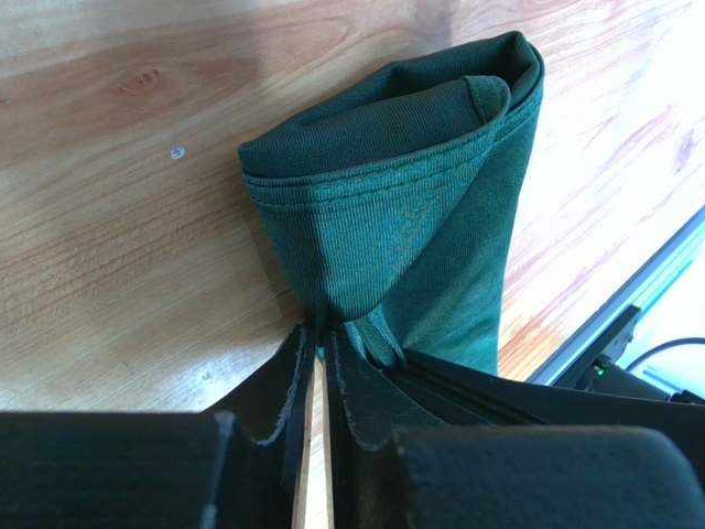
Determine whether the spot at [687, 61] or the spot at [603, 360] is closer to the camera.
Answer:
spot at [687, 61]
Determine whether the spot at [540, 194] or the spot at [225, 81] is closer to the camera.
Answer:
spot at [225, 81]
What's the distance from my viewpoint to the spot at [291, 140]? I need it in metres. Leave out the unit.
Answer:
0.107
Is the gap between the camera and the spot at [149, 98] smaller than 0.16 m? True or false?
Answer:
True.
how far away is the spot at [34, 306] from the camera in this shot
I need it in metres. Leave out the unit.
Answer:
0.091
